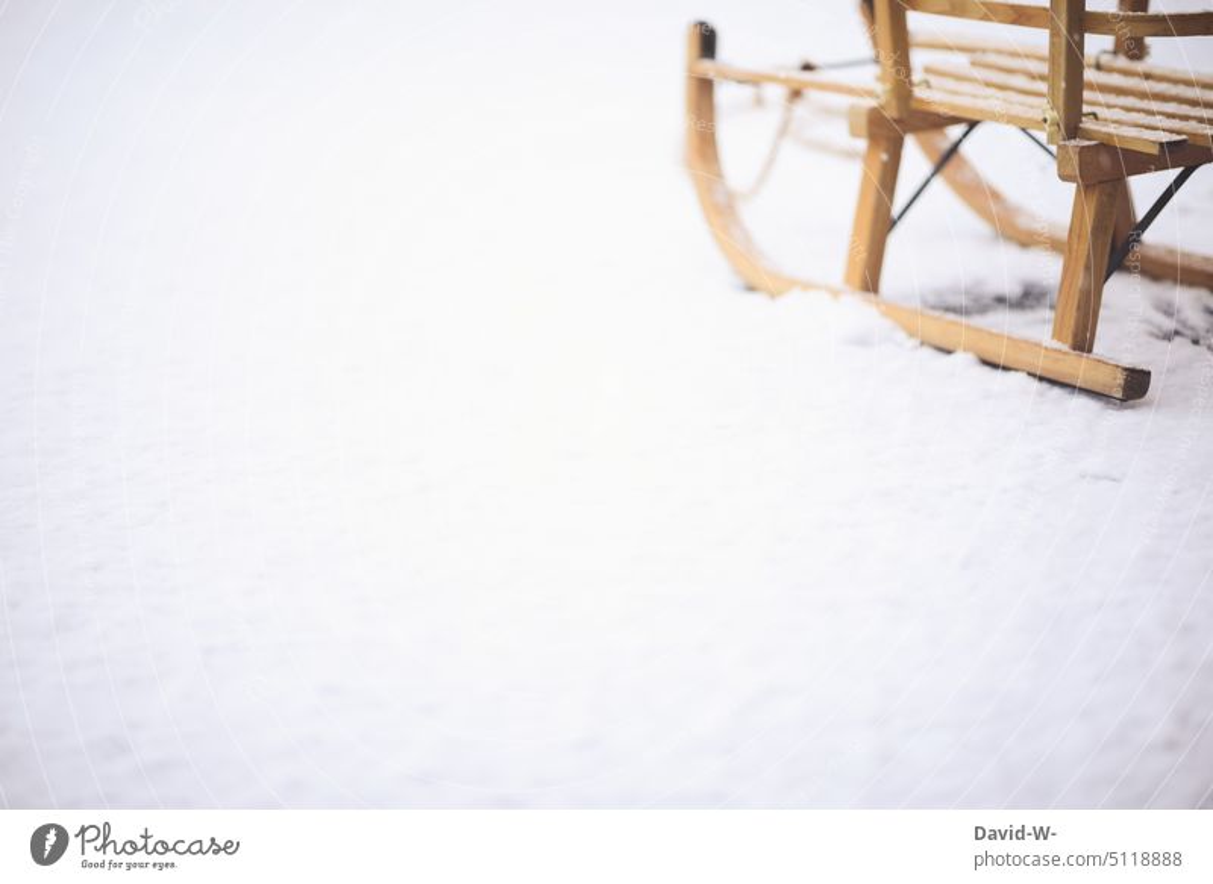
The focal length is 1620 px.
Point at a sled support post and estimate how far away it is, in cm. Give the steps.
Position in the image: (1086, 264)
Edges: (1071, 349), (1100, 184)
Apparent size = sqrt((1100 - 1071)**2 + (349 - 184)**2) = 168 px
True size ~ 18.4 cm
Depth = focal length * true size / apparent size = 1620 * 18.4 / 168 = 177.4 cm
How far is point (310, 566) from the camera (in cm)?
157.1
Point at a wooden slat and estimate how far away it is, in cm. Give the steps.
Position in the image: (1036, 119)
Edges: (915, 94), (1181, 146)
Apparent size = sqrt((1181 - 915)**2 + (146 - 94)**2) = 271 px
True size ~ 31.0 cm
Depth = focal length * true size / apparent size = 1620 * 31.0 / 271 = 185.3 cm
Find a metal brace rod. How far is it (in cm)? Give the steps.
Position in the image: (1147, 222)
Edges: (1104, 281), (1191, 166)
Apparent size = sqrt((1191 - 1104)**2 + (281 - 166)**2) = 144 px
True size ~ 15.6 cm
Depth = focal length * true size / apparent size = 1620 * 15.6 / 144 = 175.5 cm
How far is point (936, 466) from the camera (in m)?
1.691
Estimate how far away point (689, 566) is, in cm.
156.0
